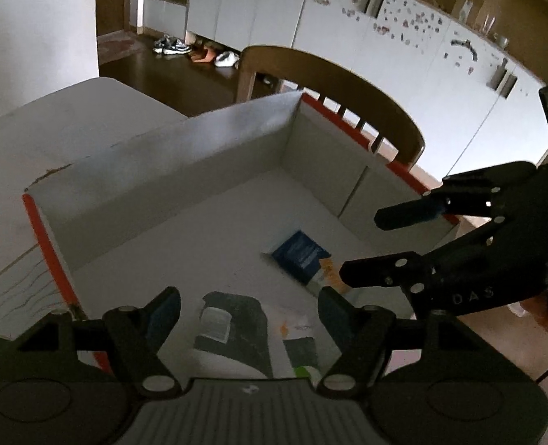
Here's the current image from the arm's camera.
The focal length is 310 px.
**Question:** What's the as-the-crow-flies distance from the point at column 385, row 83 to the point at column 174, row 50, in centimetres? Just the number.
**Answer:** 167.8

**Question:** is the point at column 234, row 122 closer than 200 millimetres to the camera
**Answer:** no

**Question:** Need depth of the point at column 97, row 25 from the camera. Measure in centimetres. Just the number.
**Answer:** 209.2

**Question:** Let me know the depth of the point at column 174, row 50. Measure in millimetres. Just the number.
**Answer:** 2146

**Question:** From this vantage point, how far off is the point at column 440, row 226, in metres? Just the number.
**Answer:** 0.256

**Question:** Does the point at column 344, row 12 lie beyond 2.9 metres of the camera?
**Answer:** no

